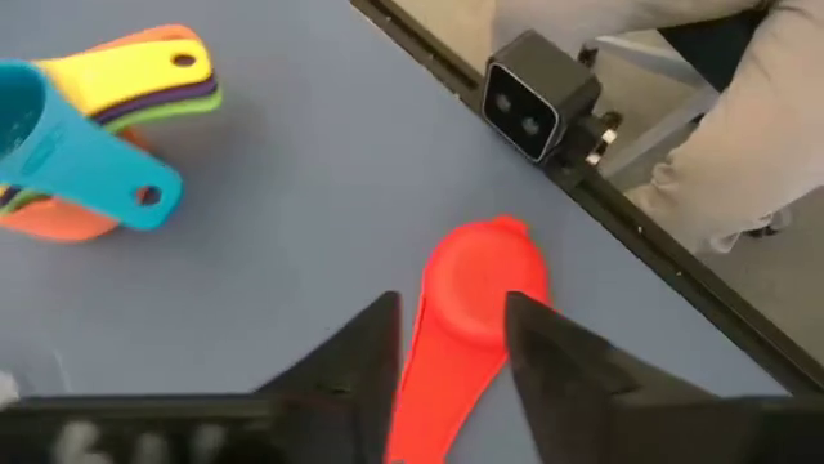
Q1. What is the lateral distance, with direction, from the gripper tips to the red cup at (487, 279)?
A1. 22 mm to the right

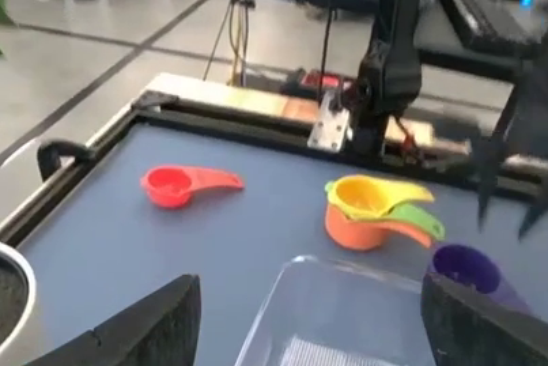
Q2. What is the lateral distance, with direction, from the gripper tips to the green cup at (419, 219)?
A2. 152 mm to the right

